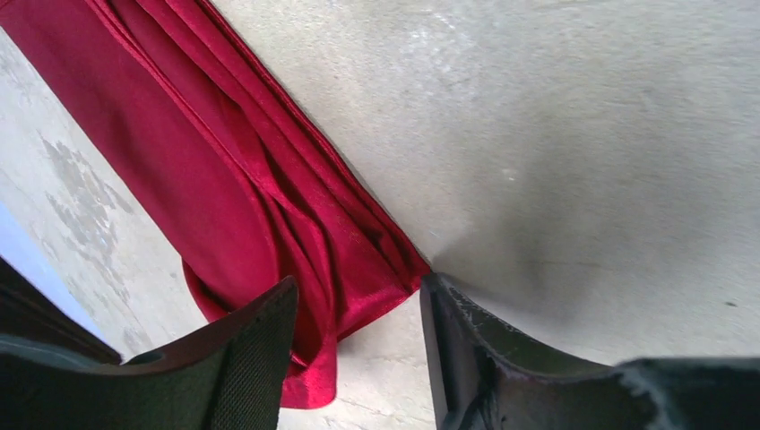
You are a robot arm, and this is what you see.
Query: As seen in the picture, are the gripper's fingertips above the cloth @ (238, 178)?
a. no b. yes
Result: a
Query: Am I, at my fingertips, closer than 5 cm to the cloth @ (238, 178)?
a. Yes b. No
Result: b
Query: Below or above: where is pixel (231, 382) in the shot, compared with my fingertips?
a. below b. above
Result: a
